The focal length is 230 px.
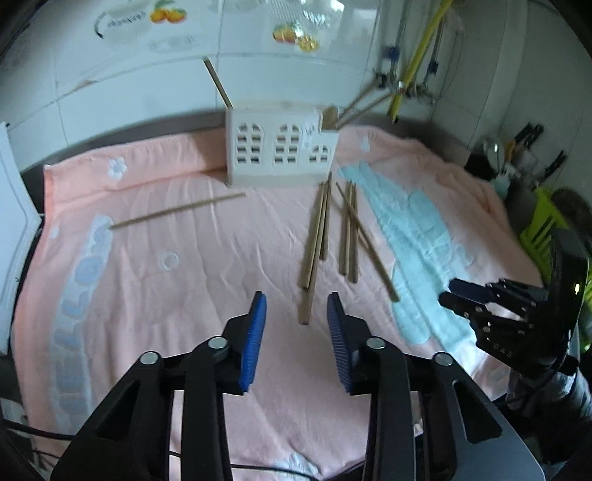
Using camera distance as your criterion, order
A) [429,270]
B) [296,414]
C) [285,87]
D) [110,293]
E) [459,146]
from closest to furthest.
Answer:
[296,414], [110,293], [429,270], [285,87], [459,146]

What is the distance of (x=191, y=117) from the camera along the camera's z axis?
1.148ft

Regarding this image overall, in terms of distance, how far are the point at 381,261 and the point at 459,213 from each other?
303 millimetres

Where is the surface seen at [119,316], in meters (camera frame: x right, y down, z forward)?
(-0.203, 0.088, 0.199)

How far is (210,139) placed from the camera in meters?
0.374

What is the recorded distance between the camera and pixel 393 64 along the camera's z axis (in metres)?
0.388

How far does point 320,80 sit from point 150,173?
1.288 feet

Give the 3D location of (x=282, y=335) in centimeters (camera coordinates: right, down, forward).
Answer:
(-1.4, 9.8, 22.5)

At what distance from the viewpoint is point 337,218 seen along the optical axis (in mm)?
367

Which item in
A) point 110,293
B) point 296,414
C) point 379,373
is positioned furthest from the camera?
point 110,293

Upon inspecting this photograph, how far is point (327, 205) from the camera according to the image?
15.05 inches

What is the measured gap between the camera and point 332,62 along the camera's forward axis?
381 millimetres

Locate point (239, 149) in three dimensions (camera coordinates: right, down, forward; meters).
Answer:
(-0.089, -0.144, 0.341)

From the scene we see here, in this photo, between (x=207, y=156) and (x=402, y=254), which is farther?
(x=207, y=156)

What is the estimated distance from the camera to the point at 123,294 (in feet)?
0.720

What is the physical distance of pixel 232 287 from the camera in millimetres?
255

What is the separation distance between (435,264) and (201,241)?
0.353 m

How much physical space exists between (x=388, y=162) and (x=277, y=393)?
1.823ft

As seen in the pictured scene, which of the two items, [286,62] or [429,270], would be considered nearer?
[429,270]

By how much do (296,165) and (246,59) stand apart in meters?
0.232

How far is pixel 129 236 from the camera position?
0.920 feet

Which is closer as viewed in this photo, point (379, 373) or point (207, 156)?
point (379, 373)

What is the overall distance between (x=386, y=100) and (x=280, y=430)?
0.688m
